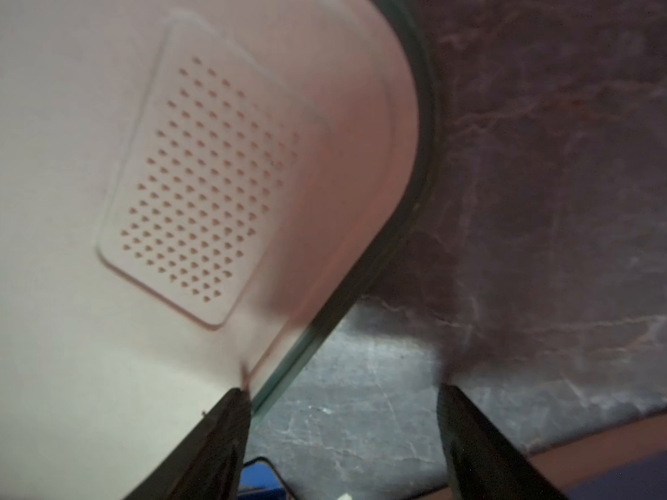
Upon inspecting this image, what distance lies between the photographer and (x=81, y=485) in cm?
14.6

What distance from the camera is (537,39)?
6.2 cm

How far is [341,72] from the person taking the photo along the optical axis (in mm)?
67

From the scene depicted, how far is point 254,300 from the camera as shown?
0.095 metres

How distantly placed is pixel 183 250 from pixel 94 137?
34 mm

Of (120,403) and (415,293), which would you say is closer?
(415,293)

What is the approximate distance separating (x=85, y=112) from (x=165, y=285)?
0.158ft

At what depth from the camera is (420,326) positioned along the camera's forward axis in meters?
0.092

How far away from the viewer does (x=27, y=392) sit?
120 millimetres

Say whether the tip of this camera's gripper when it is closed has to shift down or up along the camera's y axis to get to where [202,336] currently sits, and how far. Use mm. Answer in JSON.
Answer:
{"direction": "up", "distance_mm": 21}

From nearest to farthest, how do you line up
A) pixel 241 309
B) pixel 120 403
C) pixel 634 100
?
pixel 634 100 → pixel 241 309 → pixel 120 403

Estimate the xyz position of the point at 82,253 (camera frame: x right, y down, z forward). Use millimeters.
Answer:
(-76, 1, 87)

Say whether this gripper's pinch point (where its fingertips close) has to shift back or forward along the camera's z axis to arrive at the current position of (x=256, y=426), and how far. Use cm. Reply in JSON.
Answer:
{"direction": "forward", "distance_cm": 2.2}

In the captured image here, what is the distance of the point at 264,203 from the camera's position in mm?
81

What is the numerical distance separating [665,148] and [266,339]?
12.3 cm

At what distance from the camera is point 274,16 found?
0.205 ft

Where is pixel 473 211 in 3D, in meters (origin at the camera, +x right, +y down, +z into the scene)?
(0.039, -0.010, 0.077)

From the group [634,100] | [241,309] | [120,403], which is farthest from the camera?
[120,403]

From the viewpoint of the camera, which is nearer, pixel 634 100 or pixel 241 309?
pixel 634 100

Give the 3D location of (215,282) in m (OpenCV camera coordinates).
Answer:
(-0.038, 0.010, 0.092)

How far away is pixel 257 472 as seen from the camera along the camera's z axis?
12.9cm

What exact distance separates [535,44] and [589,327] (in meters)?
0.078

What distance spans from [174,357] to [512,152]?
12.7 centimetres

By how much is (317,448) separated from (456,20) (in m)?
0.143

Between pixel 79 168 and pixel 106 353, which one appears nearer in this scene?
pixel 79 168

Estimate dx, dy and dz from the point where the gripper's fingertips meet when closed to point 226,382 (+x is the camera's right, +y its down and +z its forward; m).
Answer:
(-0.044, -0.002, 0.014)

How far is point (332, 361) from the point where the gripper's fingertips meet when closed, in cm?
1.4
